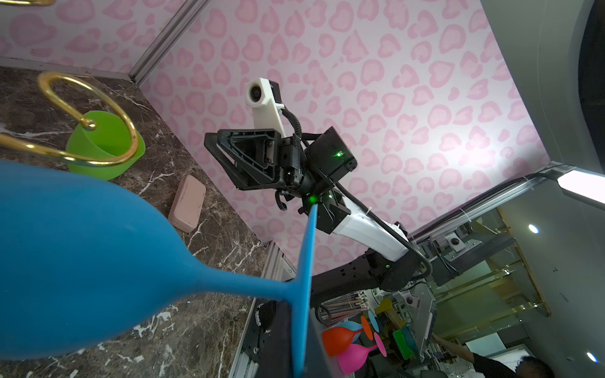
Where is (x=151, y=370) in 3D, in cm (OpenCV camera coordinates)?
(-24.8, 27.7, 34.5)

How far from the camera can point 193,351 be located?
41.5 cm

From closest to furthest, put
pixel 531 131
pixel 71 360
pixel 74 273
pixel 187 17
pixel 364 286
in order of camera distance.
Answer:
pixel 74 273, pixel 71 360, pixel 364 286, pixel 187 17, pixel 531 131

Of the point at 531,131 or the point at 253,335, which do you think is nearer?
the point at 253,335

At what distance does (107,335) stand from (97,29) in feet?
2.324

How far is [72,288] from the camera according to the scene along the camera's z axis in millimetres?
76

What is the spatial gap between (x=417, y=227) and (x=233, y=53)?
34.15 inches

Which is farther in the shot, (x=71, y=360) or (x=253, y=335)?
(x=253, y=335)

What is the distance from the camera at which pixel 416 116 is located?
71.7 cm

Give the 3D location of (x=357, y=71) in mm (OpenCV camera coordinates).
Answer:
(167, -342, 682)

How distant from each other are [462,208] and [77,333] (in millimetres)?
961

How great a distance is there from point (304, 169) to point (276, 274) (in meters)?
0.554

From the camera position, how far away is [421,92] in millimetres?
693

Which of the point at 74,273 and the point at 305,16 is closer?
the point at 74,273

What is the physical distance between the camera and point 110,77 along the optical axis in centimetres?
59.9

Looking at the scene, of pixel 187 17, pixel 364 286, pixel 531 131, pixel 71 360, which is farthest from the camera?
pixel 531 131

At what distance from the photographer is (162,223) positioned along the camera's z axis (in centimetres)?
10.5

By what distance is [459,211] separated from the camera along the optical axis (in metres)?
0.792

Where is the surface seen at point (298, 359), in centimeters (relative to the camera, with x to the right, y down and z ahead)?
(-0.1, 4.5, 6.2)

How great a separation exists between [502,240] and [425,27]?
649 mm

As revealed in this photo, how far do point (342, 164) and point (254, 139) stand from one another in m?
0.145

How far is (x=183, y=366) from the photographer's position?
38.9cm

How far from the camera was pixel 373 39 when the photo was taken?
25.63 inches
